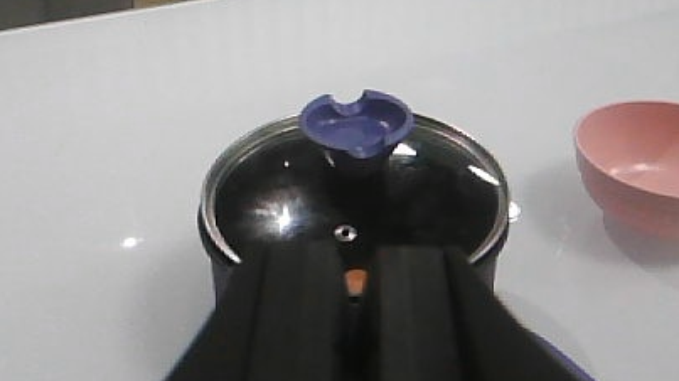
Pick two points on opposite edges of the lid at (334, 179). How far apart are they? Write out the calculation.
Physical size ≈ 16.6 cm
Edges: (206, 179), (504, 179)
Size in pixels = 504 − 206 = 298 px
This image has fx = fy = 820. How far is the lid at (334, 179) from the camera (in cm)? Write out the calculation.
Distance from the camera = focal length × physical size / size in pixels = 820 × 16.6 / 298 = 45.7 cm
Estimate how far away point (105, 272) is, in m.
0.532
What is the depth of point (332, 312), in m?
0.101
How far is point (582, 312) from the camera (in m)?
0.498
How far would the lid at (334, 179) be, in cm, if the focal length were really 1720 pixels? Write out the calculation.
Distance from the camera = focal length × physical size / size in pixels = 1720 × 16.6 / 298 = 95.8 cm
